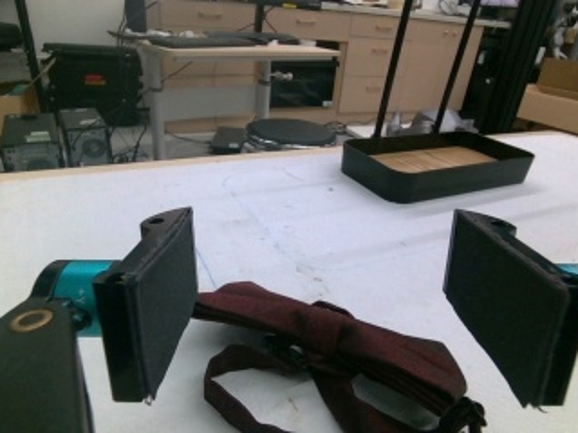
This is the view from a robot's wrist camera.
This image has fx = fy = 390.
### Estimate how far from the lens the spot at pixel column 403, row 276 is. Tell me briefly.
Approximately 0.252 meters.

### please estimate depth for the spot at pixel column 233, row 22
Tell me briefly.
Approximately 2.326 meters.

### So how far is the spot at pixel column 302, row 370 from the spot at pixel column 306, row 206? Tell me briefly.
Approximately 0.173 meters.

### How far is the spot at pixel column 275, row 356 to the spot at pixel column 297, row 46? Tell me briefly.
Roughly 1.760 meters in a straight line.

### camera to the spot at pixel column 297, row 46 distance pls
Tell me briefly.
Close to 1.731 meters.

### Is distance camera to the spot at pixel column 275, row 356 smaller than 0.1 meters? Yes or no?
no

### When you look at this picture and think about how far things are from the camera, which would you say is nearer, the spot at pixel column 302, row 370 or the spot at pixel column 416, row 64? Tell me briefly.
The closer one is the spot at pixel column 302, row 370.

